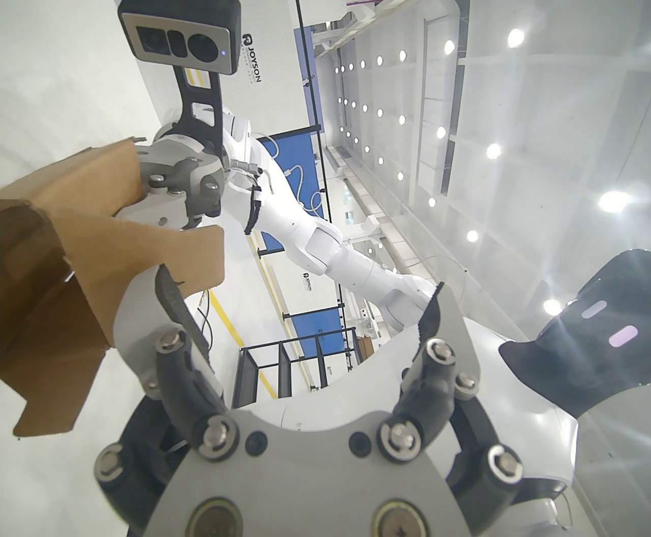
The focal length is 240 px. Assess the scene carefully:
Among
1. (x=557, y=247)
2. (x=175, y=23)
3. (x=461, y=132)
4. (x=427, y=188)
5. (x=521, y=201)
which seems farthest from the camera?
(x=427, y=188)

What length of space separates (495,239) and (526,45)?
251.8 centimetres

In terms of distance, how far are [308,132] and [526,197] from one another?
10.027 feet

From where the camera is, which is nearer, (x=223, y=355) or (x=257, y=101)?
(x=223, y=355)

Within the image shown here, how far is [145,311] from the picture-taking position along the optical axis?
86mm

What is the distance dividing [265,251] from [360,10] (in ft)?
15.687

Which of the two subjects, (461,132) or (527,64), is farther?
(461,132)

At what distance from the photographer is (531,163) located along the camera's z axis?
2967 millimetres

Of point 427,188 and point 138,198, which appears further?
point 427,188

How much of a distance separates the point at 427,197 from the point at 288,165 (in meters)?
3.433

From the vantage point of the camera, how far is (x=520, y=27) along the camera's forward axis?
255.2cm

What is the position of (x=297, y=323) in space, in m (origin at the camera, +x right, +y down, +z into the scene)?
(-0.221, 0.838, 4.086)

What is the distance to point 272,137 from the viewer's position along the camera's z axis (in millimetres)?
2640

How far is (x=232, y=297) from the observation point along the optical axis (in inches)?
93.85

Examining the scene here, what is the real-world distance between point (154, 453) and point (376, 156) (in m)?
7.135

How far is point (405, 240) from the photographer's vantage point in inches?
227.04

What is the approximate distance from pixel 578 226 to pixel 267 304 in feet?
13.216

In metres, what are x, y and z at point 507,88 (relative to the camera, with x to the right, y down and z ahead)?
(2.591, -2.432, 2.956)

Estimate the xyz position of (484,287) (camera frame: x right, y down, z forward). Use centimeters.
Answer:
(304.0, 24.5, 415.9)

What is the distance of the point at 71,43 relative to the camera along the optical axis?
0.289 m

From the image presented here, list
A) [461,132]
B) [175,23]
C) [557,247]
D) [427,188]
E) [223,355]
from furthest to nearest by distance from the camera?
[427,188] > [461,132] > [557,247] > [223,355] > [175,23]

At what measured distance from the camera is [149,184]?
0.465 ft

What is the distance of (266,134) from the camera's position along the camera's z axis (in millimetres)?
2637
